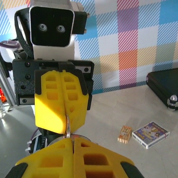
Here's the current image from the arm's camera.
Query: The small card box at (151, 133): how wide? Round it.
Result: Approximately 6 centimeters.
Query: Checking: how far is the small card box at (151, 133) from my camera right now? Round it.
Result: Approximately 44 centimeters.
